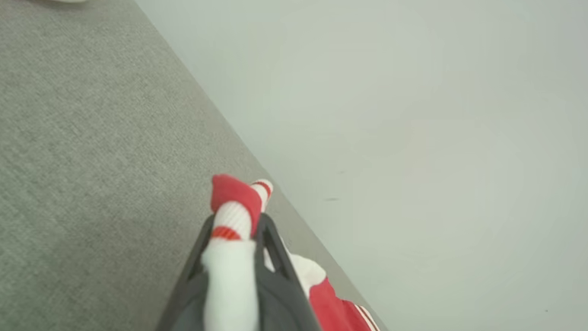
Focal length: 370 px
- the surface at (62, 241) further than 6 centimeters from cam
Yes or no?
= yes
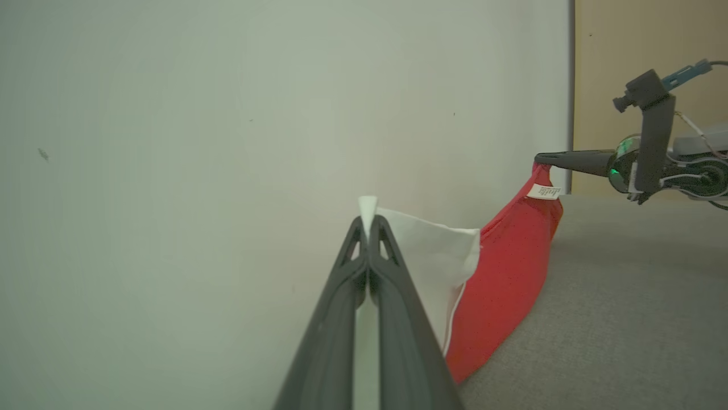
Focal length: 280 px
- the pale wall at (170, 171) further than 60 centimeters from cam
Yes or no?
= no
